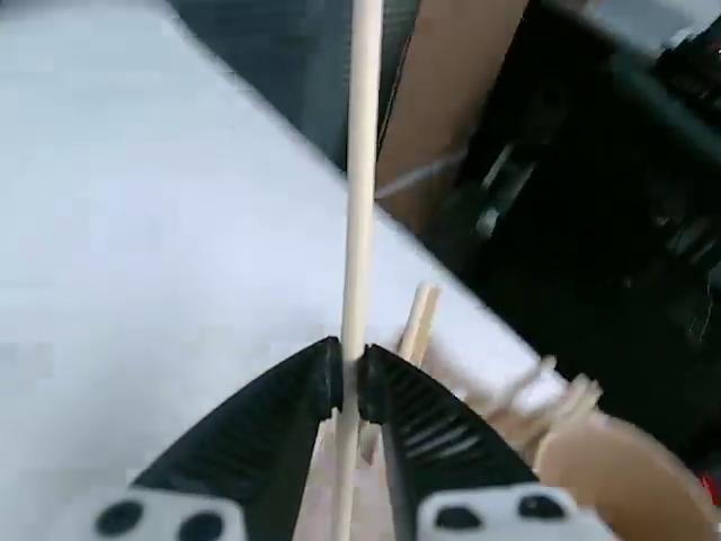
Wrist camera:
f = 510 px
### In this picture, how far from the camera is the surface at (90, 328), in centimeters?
35

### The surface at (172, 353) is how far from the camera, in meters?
0.36

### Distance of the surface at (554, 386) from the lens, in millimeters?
444

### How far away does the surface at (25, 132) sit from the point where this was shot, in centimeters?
45

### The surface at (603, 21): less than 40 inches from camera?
no

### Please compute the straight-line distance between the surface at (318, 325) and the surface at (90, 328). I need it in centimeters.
16

